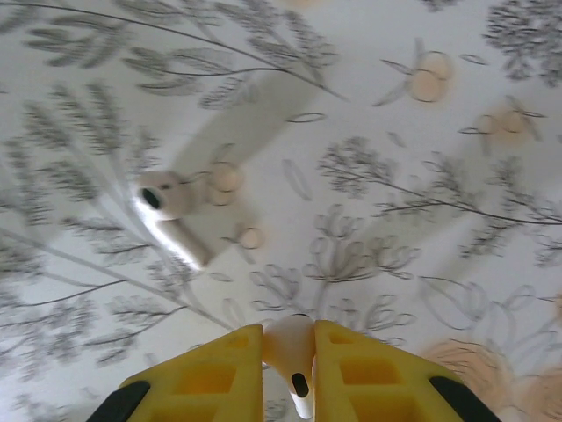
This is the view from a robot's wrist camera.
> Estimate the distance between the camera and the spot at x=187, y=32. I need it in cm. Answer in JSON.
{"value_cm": 10}
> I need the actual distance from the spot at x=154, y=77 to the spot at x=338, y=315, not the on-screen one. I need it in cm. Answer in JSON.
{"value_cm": 9}
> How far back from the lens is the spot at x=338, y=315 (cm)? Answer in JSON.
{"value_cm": 11}
